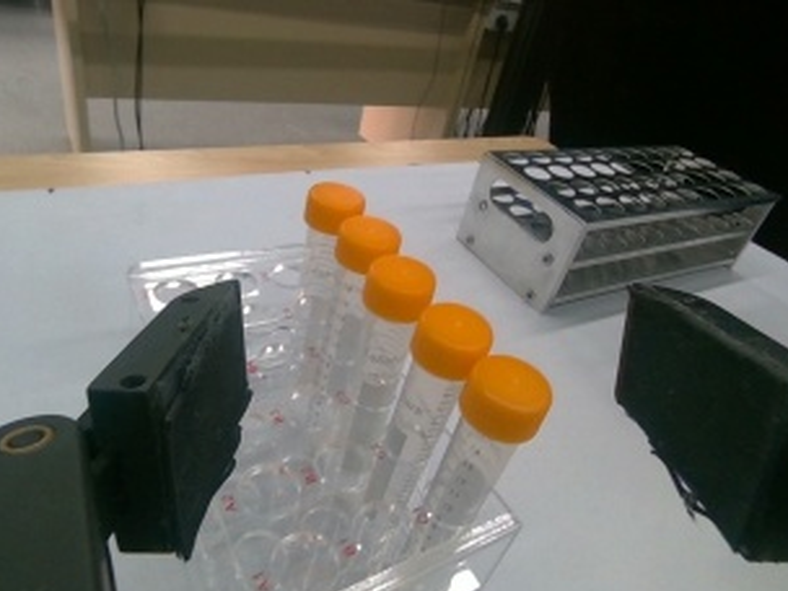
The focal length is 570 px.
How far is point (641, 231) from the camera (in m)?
0.39
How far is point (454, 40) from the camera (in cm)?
173.4
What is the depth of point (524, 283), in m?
0.39
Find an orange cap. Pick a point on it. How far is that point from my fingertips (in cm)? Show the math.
Where the fingertips would meet: at (425, 321), depth ≈ 11.2 cm
Orange cap: at (454, 338), depth ≈ 14.7 cm
Ahead = object depth - fingertip depth = 14.7 - 11.2 = 3.5 cm
Right of the fingertips ≈ 1.1 cm
Down from the fingertips ≈ 0.5 cm
Distance = sqrt(ahead^2 + right^2 + down^2) = sqrt(3.5^2 + 1.1^2 + 0.5^2) = 3.7 cm
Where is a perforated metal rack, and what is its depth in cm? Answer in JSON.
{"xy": [587, 221], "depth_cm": 34.3}
